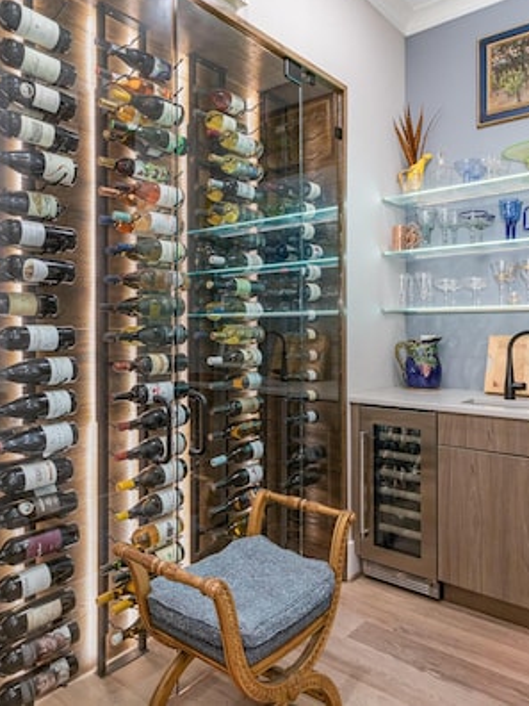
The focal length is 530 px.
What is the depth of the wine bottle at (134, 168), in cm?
177.7
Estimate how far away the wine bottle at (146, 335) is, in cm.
183.9
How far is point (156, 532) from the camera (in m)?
1.835
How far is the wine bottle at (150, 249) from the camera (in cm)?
182.9
